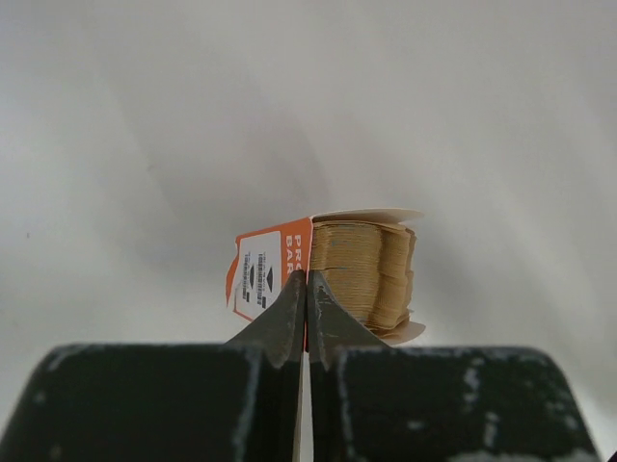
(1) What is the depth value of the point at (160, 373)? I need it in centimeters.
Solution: About 3.3 centimeters.
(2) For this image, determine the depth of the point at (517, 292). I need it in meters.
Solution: About 0.412 meters.
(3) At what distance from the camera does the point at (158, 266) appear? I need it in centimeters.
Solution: About 30.9 centimeters.
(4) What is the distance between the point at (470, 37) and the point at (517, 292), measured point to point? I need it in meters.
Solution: About 0.288 meters.
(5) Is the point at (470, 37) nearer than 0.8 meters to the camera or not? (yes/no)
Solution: Yes.
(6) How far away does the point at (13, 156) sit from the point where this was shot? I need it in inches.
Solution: About 11.2 inches.
